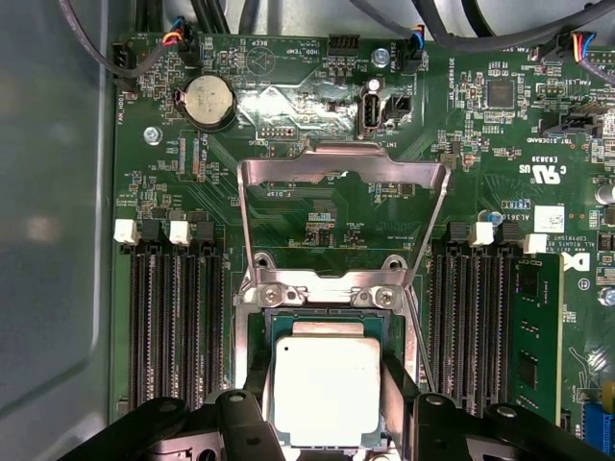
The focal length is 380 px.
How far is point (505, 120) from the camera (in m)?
0.163
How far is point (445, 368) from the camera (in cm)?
16.1
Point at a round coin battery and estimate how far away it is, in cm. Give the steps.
Location: (209, 101)
Opposite edges: (191, 79), (225, 127)
Size in the image = sqrt((225 - 191)**2 + (127 - 79)**2) = 59 px
Actual size ~ 2.4 cm
Depth = focal length * actual size / size in the image = 380 * 2.4 / 59 = 15.5 cm
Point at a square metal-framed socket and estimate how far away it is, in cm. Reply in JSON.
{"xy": [322, 289], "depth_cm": 15.7}
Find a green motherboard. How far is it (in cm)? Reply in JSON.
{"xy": [384, 206], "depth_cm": 16.2}
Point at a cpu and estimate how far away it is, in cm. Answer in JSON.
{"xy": [324, 392], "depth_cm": 15.4}
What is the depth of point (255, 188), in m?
0.161
